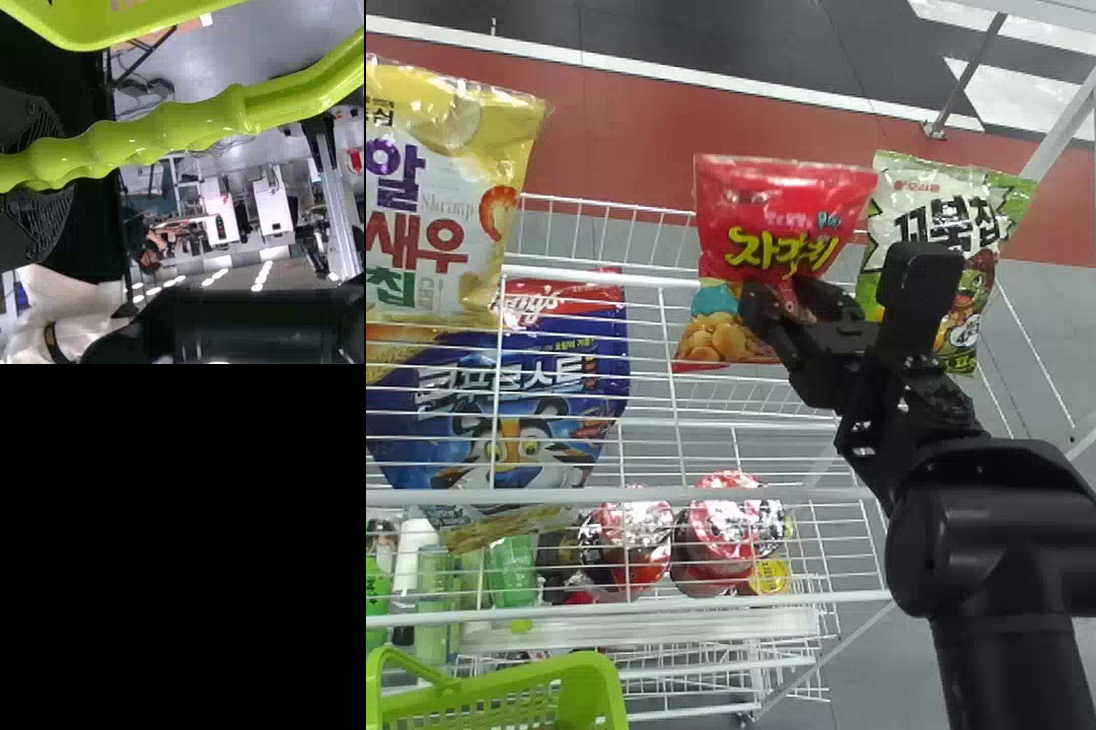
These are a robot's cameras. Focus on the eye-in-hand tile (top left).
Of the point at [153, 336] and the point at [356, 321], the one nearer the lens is the point at [356, 321].
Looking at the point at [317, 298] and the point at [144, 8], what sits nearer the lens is the point at [144, 8].
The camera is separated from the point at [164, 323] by 46.2 cm.
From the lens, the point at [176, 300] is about 46.9 cm away.
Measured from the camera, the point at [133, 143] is 14.1 cm away.
